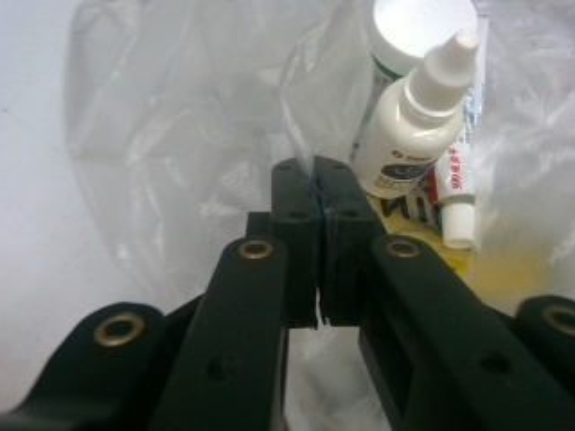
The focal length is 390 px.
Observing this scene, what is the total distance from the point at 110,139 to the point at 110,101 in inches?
0.83

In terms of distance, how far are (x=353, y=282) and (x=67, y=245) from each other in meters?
0.139

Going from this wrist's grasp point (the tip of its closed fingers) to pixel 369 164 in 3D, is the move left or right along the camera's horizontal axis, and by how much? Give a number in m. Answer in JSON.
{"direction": "right", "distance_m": 0.028}

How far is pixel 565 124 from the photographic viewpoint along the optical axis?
170 mm

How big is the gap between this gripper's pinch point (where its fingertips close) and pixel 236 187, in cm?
7.4

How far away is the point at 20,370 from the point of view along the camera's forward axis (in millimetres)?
155

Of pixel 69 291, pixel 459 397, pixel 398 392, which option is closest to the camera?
pixel 459 397

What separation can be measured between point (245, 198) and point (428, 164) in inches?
3.05

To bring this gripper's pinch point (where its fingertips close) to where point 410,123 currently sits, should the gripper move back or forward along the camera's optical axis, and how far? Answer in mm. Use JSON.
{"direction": "forward", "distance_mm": 23}

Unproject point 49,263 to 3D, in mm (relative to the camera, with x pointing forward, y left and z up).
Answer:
(169, 104, -21)

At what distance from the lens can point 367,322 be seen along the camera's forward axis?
0.085 meters

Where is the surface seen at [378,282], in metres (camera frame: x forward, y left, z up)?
(0.076, -0.018, -0.013)

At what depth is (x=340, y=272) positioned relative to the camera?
88 mm

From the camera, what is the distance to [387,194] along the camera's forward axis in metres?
0.168

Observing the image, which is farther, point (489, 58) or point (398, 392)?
point (489, 58)

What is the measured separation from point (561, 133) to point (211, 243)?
0.161m

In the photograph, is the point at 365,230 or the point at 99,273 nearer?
the point at 365,230

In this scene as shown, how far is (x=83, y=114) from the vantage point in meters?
0.190

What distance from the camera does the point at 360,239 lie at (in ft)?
0.291

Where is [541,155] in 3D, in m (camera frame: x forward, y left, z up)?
(0.168, -0.110, 0.026)

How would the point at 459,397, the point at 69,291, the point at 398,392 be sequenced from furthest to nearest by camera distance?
the point at 69,291
the point at 398,392
the point at 459,397

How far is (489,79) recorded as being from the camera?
7.51 inches

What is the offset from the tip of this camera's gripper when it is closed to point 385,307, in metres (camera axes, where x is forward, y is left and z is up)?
(-0.035, -0.014, -0.022)

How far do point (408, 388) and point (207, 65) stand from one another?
181 mm

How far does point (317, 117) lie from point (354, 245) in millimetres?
65

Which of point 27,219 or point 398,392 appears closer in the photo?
point 398,392

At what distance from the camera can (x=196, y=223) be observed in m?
0.174
